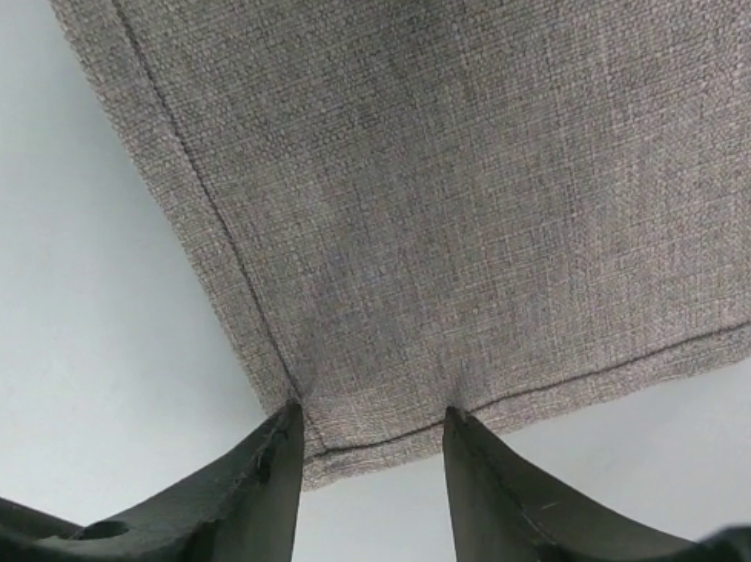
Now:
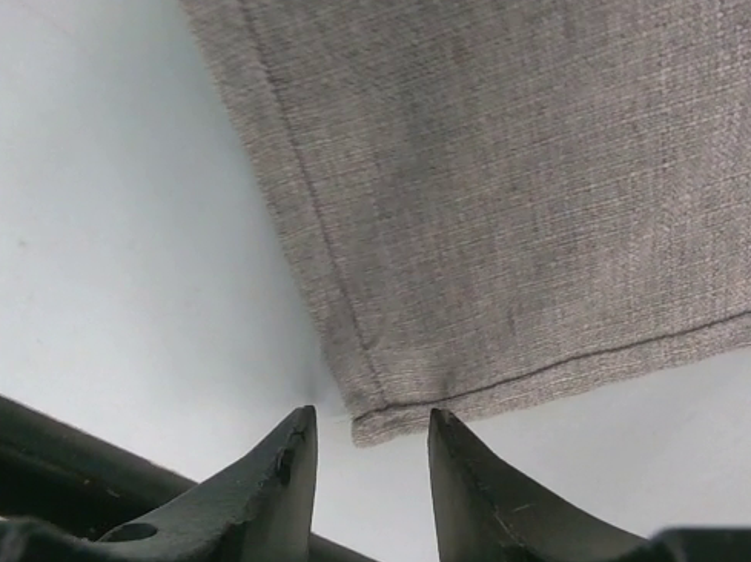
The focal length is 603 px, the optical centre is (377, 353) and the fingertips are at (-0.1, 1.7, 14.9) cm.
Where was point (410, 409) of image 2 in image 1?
[349, 453]
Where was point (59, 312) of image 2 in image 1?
out of view
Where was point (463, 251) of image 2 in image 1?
[387, 301]
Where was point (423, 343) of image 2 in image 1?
[355, 389]
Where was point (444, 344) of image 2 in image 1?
[376, 390]
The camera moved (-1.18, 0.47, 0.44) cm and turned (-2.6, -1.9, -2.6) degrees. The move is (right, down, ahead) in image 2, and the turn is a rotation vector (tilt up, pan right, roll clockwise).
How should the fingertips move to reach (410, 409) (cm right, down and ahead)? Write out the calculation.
Match in image 1: (349, 453)
Lens distortion: small
With the camera's turn undone = (349, 453) rotated by (2.6, 1.9, 2.6) degrees = (365, 424)
Parallax in x = 365 − 410 = -45 px
Pixels from centre = 365 − 377 = -12 px
Depth = (focal length × move right − pixels from centre × move ahead) / parallax = (603 × (-1.18) − (-12) × 0.44) / (-45) = (-711.54 − (-5.28)) / (-45) = -706.26 / (-45) = 15.7 cm
Right of the camera = (x − centre x) × depth / focal length = (410 − 377) × 15.7 / 603 = 0.9 cm
Down from the camera = (y − centre y) × depth / focal length = (409 − 353) × 15.7 / 603 = 1.5 cm
From the fingertips = (right, down, depth) − fingertips = (0.9, 1.5, 15.7) − (-0.1, 1.7, 14.9) = (1.0, -0.2, 0.8) cm
Would the fingertips close on that exact spot? maybe
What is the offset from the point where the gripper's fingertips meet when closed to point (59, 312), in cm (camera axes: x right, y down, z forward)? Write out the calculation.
Match in image 1: out of view, so can't triangulate
Estimated depth ≈ 14.2 cm
Right of the camera = (x − centre x) × depth / focal length = (59 − 377) × 14.2 / 603 = -7.5 cm
Down from the camera = (y − centre y) × depth / focal length = (312 − 353) × 14.2 / 603 = -1.0 cm
From the fingertips = (right, down, depth) − fingertips = (-7.5, -1.0, 14.2) − (-0.1, 1.7, 14.9) = (-7.4, -2.7, -0.7) cm
Would the fingertips close on that exact spot? no
